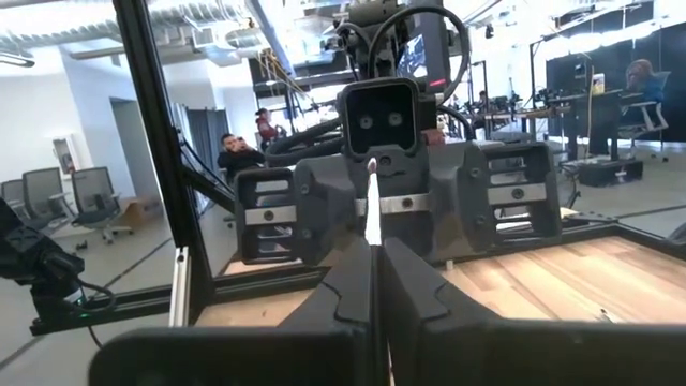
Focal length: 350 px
From the camera's point of view, is the spot at pixel (327, 370) more than 0.02 metres away? Yes or no? Answer: yes
How much further from the camera does the spot at pixel (94, 166) appear to be than the spot at pixel (217, 361)? Answer: Looks like 4.24 metres.
Estimate the distance between the camera and the spot at pixel (293, 41). Answer: Maybe 4.71 metres.
How far off is the spot at pixel (619, 97) from whoever took this picture? Answer: About 3.67 metres from the camera.
Is the camera more than 3 metres away from the spot at pixel (83, 61)? Yes or no? Answer: yes
At what distance from the camera does the spot at pixel (606, 50) appear? Answer: Looks like 3.87 metres.
how far away is the spot at pixel (327, 370) from the spot at pixel (606, 50) Answer: Approximately 5.12 metres.
